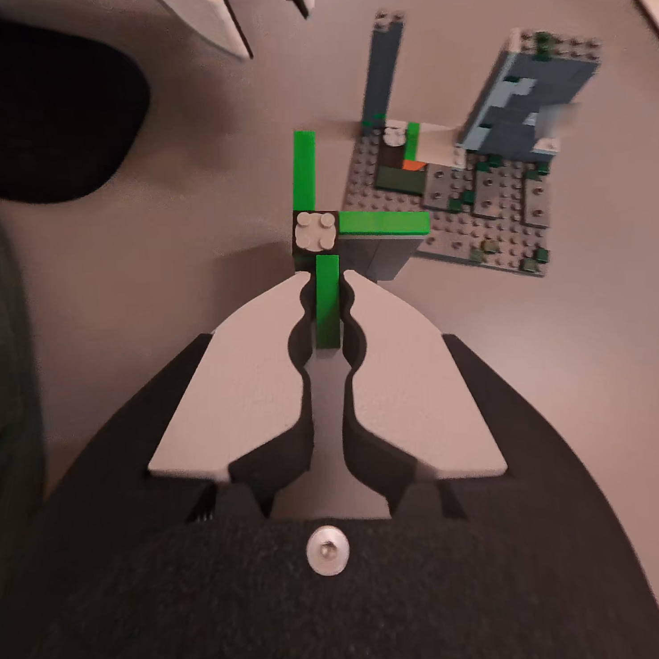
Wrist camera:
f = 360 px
[request] Find the depth of the surface at [563, 434]. Give it in millimeters. Reply in plain English.
[reply] Seen from the camera, the surface at [563, 434] lies at a depth of 199 mm.
[request] Which of the surface at [278, 147] or the thin pillar at [384, 70] is the shorter distance from the camera? Reply in plain English.
[reply] Of the thin pillar at [384, 70] and the surface at [278, 147], the one nearer the lens is the thin pillar at [384, 70].
[request] Please report the distance between the lens and the grey baseplate at [368, 191]. Give it in millimeters. Reply in plain English.
[reply] The distance between the lens and the grey baseplate at [368, 191] is 225 mm.
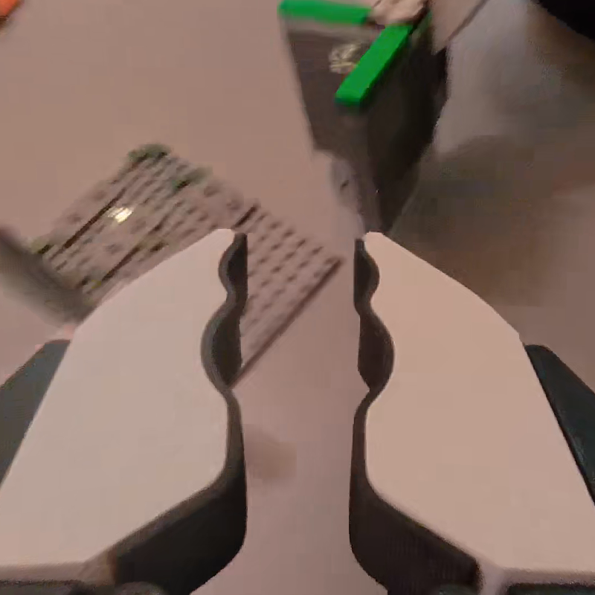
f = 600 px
[request] Find the depth of the baseplate at [163, 218]. Give it in millimeters. Reply in plain English.
[reply] Seen from the camera, the baseplate at [163, 218] lies at a depth of 284 mm.
[request] Which of the assembly at [364, 63] or the surface at [7, 443] is the shorter distance from the camera? Reply in plain English.
[reply] Of the surface at [7, 443] and the assembly at [364, 63], the one nearer the lens is the surface at [7, 443].
[request] Please report the distance between the lens and the surface at [407, 491]. Give it in millimeters. Reply in plain English.
[reply] The distance between the lens and the surface at [407, 491] is 71 mm.
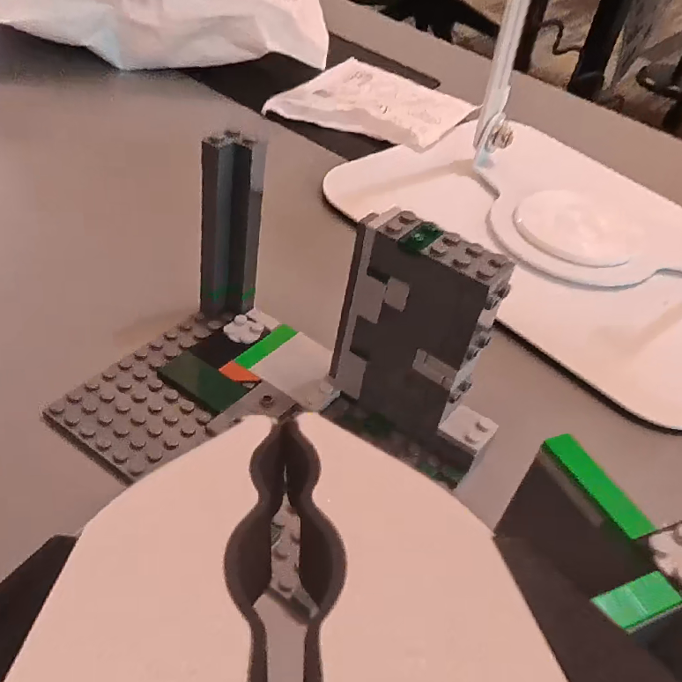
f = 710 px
[request] Find the depth of the slim grey column at [231, 224]. Give it in millimeters. Reply in plain English.
[reply] Seen from the camera, the slim grey column at [231, 224] lies at a depth of 274 mm.
[request] Which of the dark studded baseplate at [128, 411] or the crumpled white bag at [137, 8] is the shorter distance from the camera? Reply in plain English.
[reply] Of the crumpled white bag at [137, 8] and the dark studded baseplate at [128, 411], the one nearer the lens is the dark studded baseplate.
[request] Please report the distance between the lens and the surface at [563, 479]. Give it in millimeters. Reply in plain English.
[reply] The distance between the lens and the surface at [563, 479] is 173 mm.
